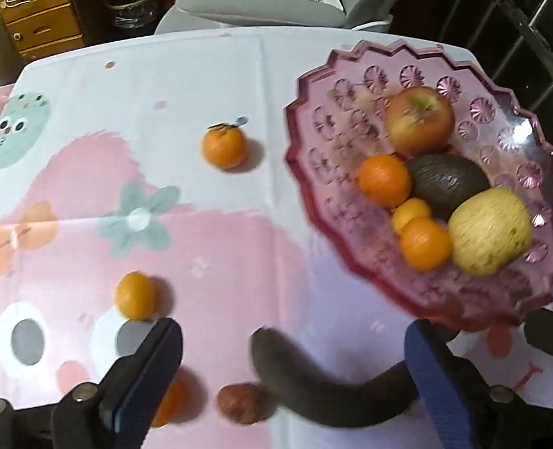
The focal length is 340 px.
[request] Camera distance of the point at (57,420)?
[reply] 2.4 inches
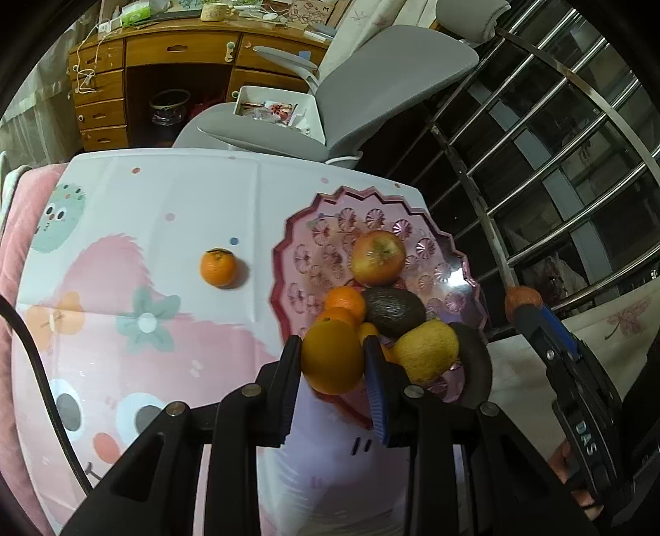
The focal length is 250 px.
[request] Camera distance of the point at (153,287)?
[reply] 8.8 inches
